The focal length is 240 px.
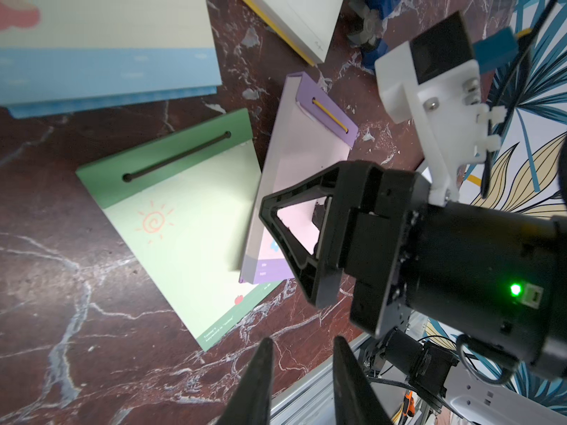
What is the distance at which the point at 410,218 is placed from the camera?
0.316 ft

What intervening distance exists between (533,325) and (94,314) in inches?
8.36

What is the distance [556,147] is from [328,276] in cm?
71.0

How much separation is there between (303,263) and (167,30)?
128mm

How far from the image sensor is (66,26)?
0.334ft

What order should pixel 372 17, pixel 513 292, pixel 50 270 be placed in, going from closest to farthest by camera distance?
pixel 513 292 < pixel 50 270 < pixel 372 17

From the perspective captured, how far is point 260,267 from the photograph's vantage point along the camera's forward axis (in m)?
0.18

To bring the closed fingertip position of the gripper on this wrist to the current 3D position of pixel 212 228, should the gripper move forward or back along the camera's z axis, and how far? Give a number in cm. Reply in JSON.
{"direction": "forward", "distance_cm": 6.9}

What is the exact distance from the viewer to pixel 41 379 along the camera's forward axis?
143mm

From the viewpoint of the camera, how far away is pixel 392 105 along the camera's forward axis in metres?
0.13

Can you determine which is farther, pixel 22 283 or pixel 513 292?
pixel 22 283

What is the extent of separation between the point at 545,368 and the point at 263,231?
149 millimetres

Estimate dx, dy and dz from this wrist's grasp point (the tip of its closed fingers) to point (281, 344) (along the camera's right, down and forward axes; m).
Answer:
(-0.009, 0.091, 0.179)

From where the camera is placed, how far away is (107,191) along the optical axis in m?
0.12

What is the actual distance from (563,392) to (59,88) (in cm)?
93.5

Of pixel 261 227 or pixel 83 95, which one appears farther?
pixel 261 227

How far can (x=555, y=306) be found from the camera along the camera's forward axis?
0.07 meters

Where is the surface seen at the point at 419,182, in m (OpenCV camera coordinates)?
(0.056, -0.011, 0.093)

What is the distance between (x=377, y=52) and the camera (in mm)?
212

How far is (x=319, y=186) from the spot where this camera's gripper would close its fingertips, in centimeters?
6.9

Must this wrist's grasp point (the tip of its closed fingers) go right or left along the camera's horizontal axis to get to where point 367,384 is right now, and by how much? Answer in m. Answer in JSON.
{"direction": "right", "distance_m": 0.017}

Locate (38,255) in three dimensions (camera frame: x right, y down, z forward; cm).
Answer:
(-12.0, 2.0, 12.8)

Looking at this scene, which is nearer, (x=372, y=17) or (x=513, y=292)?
(x=513, y=292)

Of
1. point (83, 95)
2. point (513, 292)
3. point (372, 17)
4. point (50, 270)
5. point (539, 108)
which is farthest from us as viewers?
point (539, 108)

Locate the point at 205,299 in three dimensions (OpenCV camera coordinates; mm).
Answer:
(-55, 58, 176)

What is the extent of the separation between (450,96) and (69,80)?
17.9 centimetres

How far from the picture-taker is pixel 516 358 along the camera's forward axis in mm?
86
